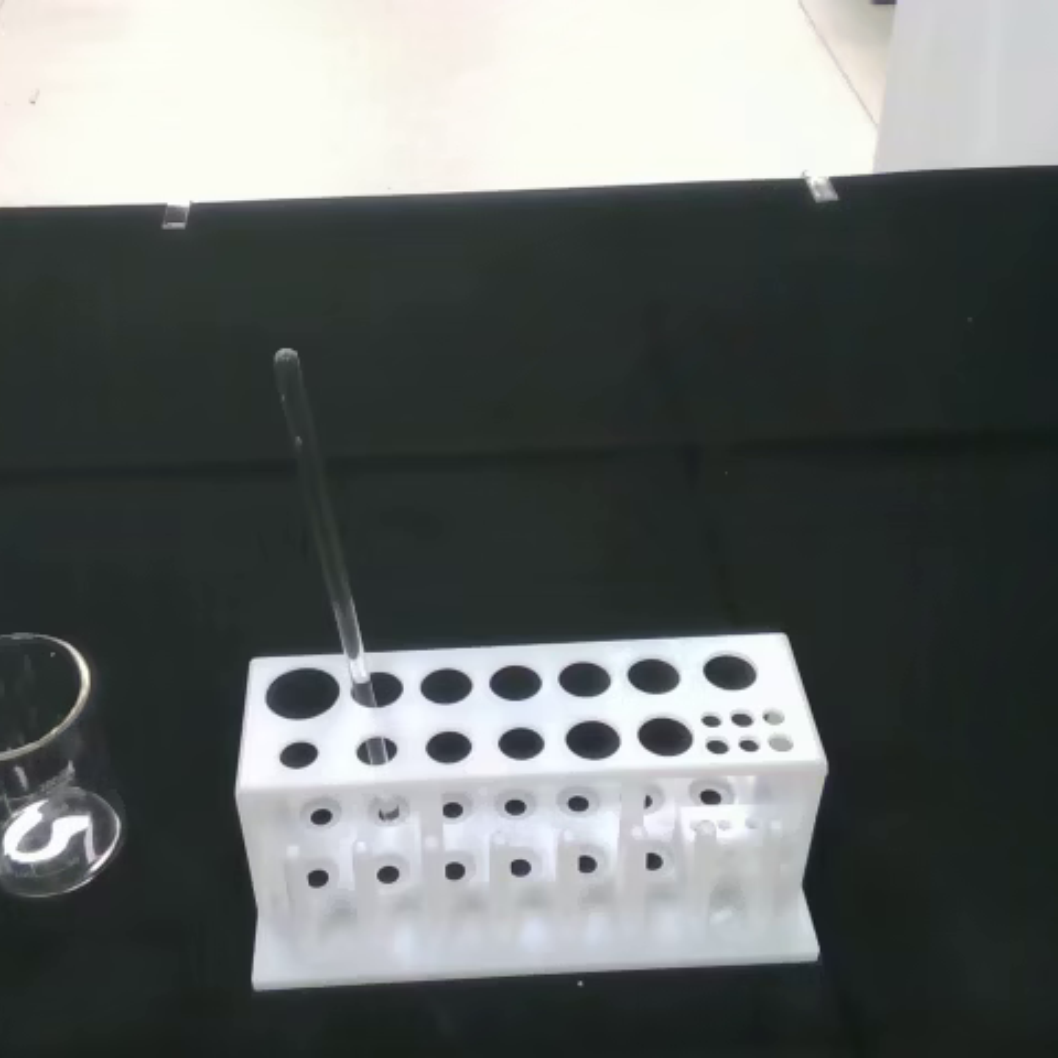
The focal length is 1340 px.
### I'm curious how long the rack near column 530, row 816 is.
22.7 centimetres

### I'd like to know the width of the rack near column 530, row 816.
13.2 centimetres

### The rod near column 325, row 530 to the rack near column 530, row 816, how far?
14.6 centimetres

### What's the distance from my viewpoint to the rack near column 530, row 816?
54.0 centimetres

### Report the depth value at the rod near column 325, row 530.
49.5 centimetres

